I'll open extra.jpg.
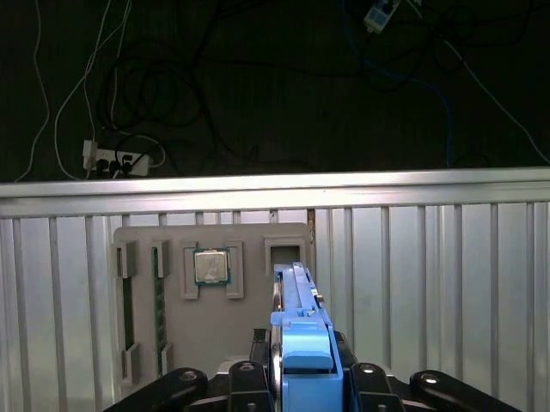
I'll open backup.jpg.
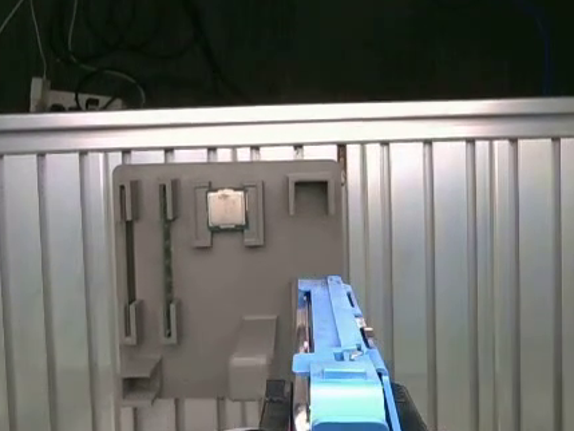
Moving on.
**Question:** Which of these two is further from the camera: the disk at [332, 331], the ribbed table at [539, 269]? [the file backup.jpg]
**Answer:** The ribbed table

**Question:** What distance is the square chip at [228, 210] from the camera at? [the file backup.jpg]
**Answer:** Approx. 0.472 m

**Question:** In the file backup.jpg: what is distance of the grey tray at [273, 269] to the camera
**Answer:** Approx. 0.487 m

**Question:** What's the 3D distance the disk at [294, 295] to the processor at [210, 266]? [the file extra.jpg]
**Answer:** Approx. 0.190 m

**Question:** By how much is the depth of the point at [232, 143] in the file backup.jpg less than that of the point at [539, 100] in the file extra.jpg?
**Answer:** 0.709 m

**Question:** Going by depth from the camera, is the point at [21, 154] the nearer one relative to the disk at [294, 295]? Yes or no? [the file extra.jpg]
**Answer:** No

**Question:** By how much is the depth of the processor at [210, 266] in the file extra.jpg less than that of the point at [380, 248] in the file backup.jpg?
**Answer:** 0.146 m

